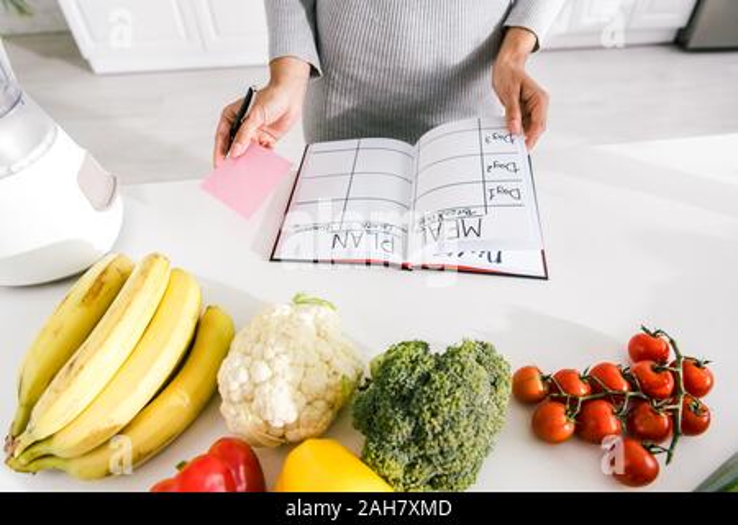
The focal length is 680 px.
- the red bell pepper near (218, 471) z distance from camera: 53.3cm
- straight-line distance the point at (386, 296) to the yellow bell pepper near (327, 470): 23.6cm
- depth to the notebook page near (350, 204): 78.8cm
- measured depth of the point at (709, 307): 69.1cm
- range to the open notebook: 75.5cm
